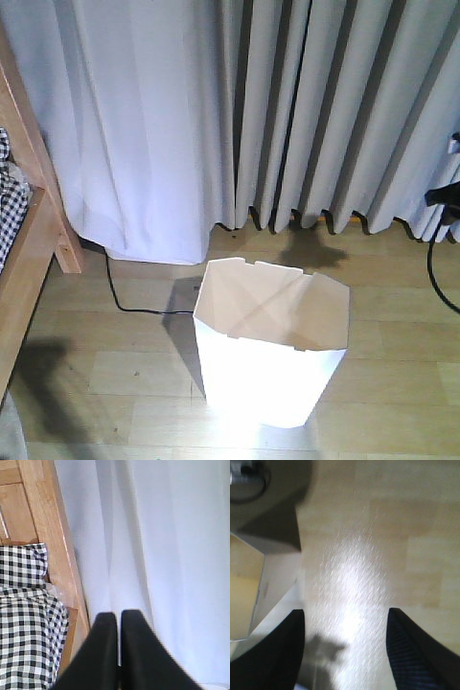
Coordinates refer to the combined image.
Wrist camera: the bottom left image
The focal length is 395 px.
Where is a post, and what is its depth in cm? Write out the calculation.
Position in the image: (41, 485)
Edges: (32, 517), (63, 510)
Size in the image = √((63 - 32)² + (517 - 510)²) = 32 px
Physical size ≈ 7.1 cm
Depth = focal length · physical size / size in the image = 395 · 7.1 / 32 = 87.6 cm
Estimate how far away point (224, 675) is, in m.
1.144
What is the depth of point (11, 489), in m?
0.856
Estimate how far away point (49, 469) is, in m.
0.835
